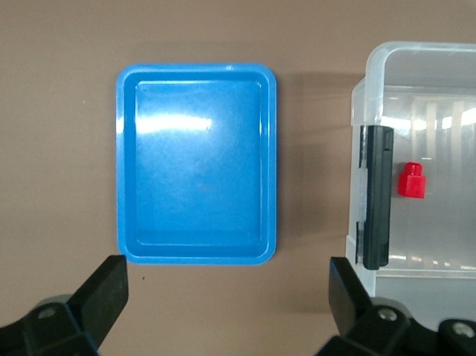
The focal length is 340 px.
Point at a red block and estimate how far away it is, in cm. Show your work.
Location: (412, 181)
Endpoints: (411, 197), (414, 162)
Apparent size = sqrt((414 - 411)**2 + (197 - 162)**2) = 35 px
Actual size ~ 5.8 cm
Distance = focal length * actual size / apparent size = 340 * 5.8 / 35 = 56.3 cm
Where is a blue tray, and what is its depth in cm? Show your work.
Location: (196, 124)
Endpoints: (196, 64), (196, 263)
Apparent size = 263 - 64 = 199 px
Actual size ~ 33.0 cm
Distance = focal length * actual size / apparent size = 340 * 33.0 / 199 = 56.4 cm
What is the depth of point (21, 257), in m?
0.598
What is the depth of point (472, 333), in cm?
9.3
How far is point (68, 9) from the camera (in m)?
0.588
